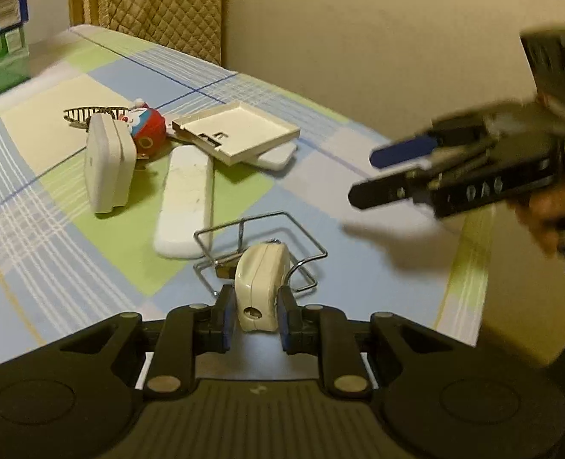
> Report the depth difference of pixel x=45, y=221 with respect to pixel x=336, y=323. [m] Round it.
Roughly 0.11 meters.
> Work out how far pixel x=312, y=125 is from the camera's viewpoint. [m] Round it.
Roughly 0.35 meters.
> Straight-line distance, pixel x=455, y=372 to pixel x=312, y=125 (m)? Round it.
Roughly 0.33 meters.
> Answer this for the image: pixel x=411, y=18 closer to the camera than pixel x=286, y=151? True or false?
False.
